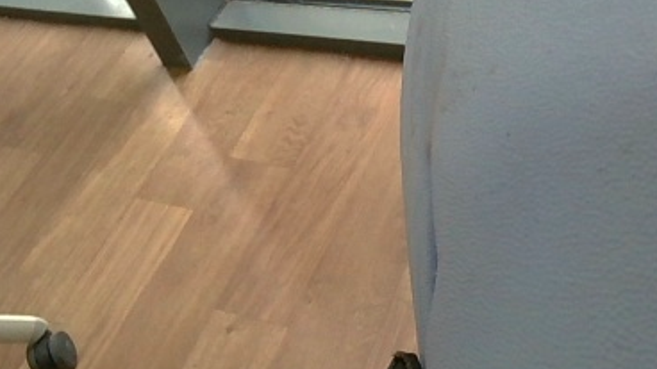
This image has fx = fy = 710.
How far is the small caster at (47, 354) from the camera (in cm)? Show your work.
Real size ~ 5.4 cm
Opposite edges: (27, 354), (75, 354)
Apparent size = 75 - 27 = 48 px
Distance = focal length * real size / apparent size = 710 * 5.4 / 48 = 79.9 cm
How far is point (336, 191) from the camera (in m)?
0.946
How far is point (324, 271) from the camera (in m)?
0.867
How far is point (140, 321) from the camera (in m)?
0.886
